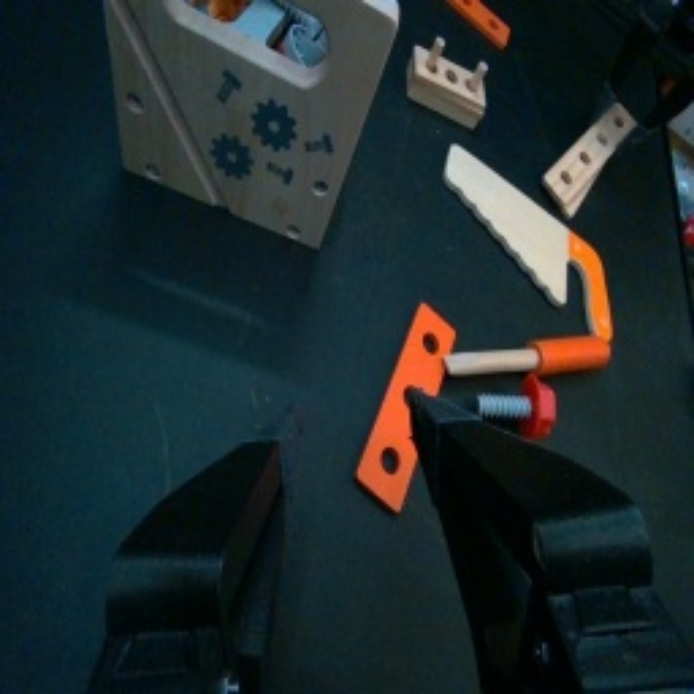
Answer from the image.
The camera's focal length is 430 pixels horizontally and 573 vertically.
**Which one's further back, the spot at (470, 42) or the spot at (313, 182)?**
The spot at (470, 42).

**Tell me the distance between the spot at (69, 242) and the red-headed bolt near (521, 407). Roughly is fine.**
Approximately 279 millimetres.

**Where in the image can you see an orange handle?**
(589, 280)

